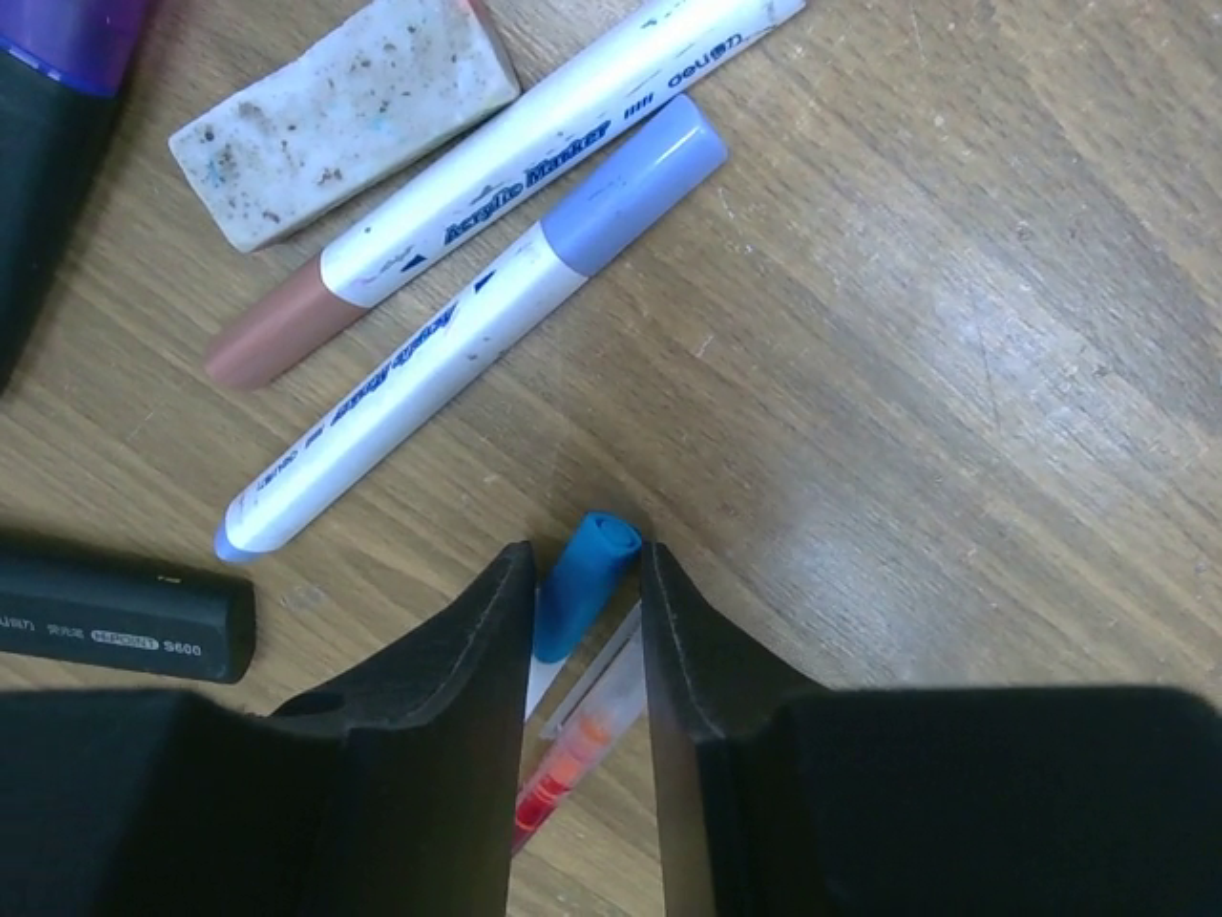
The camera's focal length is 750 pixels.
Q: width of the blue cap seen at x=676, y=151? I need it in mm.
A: 12
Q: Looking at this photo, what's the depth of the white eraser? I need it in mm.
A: 111
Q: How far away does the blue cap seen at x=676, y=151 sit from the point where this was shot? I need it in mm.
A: 114
